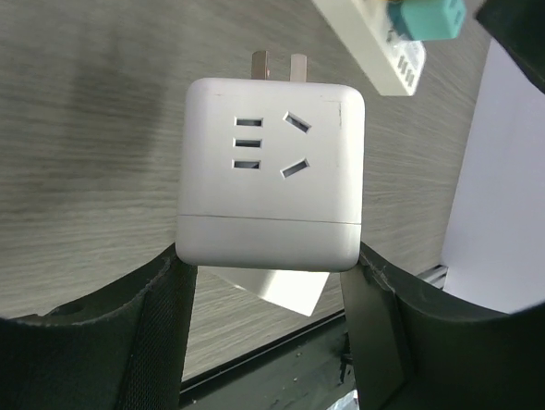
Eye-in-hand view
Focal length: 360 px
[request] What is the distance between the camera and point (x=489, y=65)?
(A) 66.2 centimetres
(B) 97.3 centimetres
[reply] (A) 66.2 centimetres
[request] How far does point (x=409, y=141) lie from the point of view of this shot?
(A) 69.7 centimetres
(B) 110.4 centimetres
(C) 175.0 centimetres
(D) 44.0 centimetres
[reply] (D) 44.0 centimetres
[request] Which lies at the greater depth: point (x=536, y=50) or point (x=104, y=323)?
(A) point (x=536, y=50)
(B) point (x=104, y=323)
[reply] (A) point (x=536, y=50)
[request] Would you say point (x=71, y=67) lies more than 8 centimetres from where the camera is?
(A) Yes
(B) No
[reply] (A) Yes
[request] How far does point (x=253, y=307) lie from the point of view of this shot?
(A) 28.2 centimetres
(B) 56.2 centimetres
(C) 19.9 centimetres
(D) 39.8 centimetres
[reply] (A) 28.2 centimetres
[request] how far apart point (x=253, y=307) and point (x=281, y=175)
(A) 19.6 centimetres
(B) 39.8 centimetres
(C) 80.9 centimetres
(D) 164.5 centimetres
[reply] (A) 19.6 centimetres
